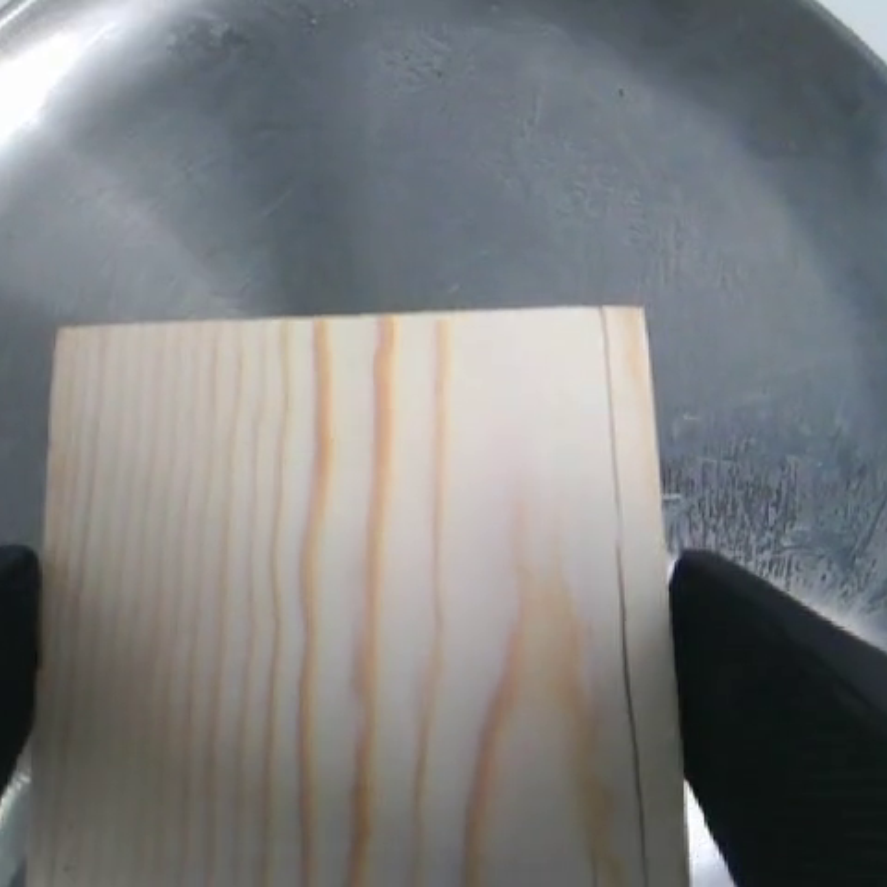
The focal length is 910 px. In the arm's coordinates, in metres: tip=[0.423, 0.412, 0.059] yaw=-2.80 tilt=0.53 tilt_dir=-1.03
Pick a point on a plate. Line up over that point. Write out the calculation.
Plate: pixel (716, 165)
Spot straight below the gripper: (353, 663)
Offset right in the picture: about 0.071 m
Offset up in the picture: about 0.099 m
Picture right, in the arm's axes = (cos(yaw), sin(yaw)) = (cos(-2.80), sin(-2.80)) = (-0.942, -0.335)
Picture up, in the arm's axes = (-sin(yaw), cos(yaw)) = (0.335, -0.942)
Move = offset right * picture right + offset up * picture up = 0.071 * (-0.942, -0.335) + 0.099 * (0.335, -0.942) = (-0.034, -0.117) m
Goal = tip + move = (0.423, 0.412) + (-0.034, -0.117) = (0.389, 0.295) m
Length of the move = sqrt((-0.034)^2 + (-0.117)^2) = 0.122 m
Lined up before the move (within 0.02 m)? 0.122 >= 0.02, so no
